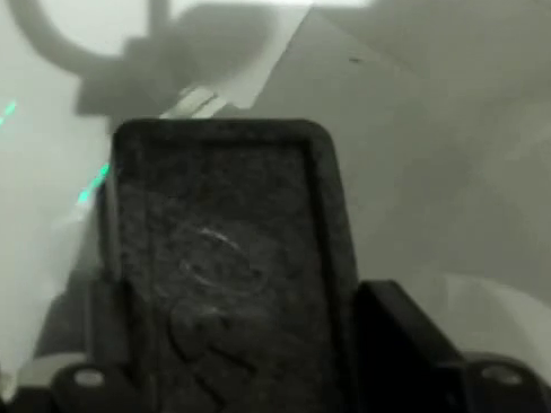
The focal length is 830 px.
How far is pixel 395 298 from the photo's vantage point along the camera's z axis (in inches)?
6.47

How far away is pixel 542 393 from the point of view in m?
0.131

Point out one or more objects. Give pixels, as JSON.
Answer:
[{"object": "black block", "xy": [229, 217]}]

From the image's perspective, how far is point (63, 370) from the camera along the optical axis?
122 millimetres

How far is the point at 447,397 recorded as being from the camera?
0.137 m

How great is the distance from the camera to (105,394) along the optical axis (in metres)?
0.115

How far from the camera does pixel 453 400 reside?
0.133m

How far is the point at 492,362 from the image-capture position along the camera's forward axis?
13.8 cm
